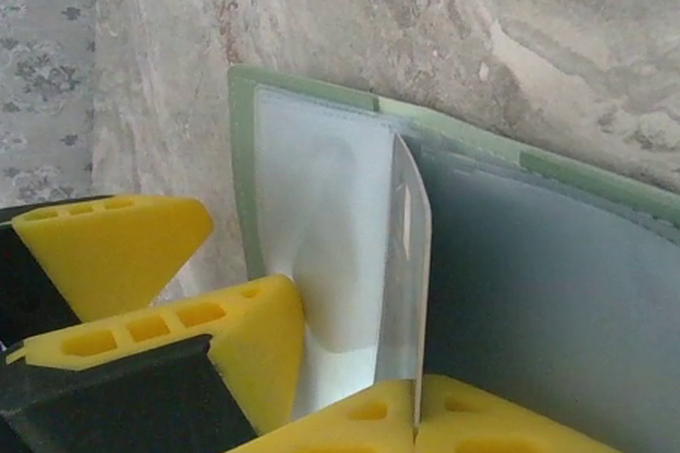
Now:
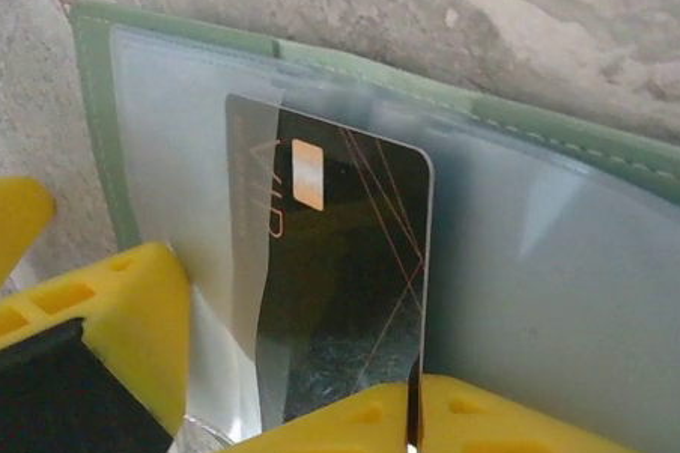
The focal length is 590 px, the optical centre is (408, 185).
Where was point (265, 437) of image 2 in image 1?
moved
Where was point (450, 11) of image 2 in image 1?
[483, 66]
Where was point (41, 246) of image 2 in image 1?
[201, 260]
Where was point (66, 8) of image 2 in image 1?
[230, 67]
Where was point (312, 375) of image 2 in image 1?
hidden
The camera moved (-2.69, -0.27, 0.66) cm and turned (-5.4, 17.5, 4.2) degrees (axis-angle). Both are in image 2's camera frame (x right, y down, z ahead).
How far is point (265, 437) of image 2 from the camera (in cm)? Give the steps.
Match in image 1: it moved, so can't triangulate
Depth by eye ≈ 7.3 cm
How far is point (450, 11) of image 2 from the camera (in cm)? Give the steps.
Match in image 1: (483, 66)
Lens distortion: small
Without the rotation = (483, 66) rotated by (5.4, -17.5, -4.2) degrees = (289, 6)
Parallax in x = 289 - 450 = -161 px
Pixels from centre = 289 - 408 = -119 px
Depth = (focal length · move right - pixels from centre · move ahead) / parallax = (590 · (-2.69) - (-119) · 0.66) / (-161) = (-1587.1 - (-78.54)) / (-161) = -1508.56 / (-161) = 9.4 cm
